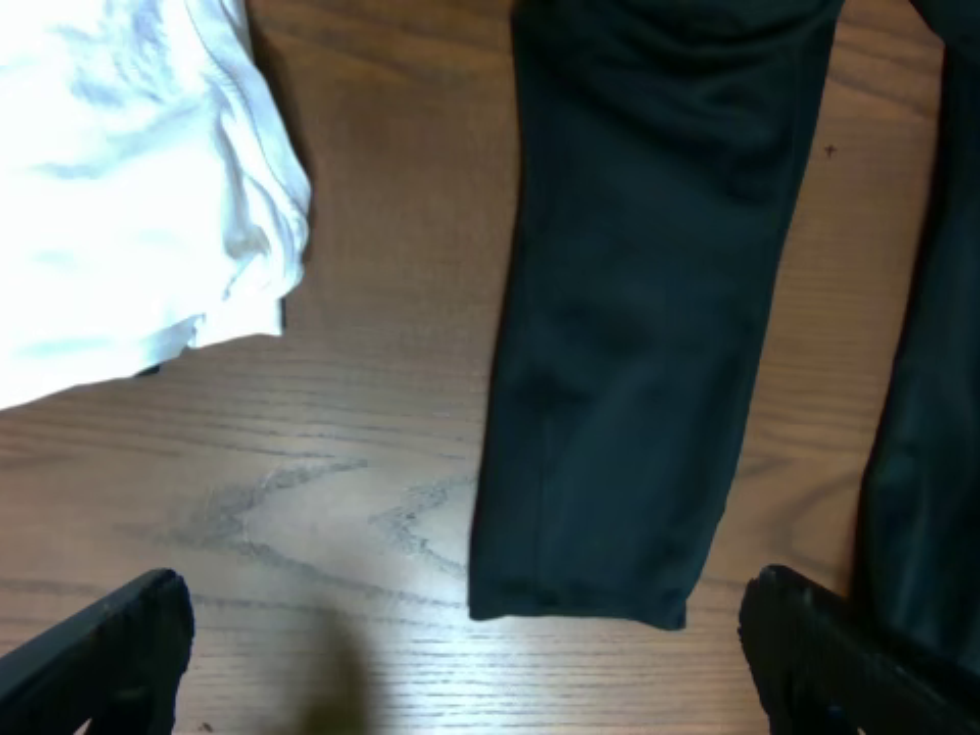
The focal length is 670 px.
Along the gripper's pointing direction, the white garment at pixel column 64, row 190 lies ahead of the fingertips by 166 mm.
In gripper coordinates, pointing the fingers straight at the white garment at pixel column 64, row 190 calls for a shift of 143 mm to the left and 26 mm up.
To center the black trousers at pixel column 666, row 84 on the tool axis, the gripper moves 94 mm to the right and 55 mm up.
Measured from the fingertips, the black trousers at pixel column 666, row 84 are 292 mm away.
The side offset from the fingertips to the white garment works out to 143 mm to the left.
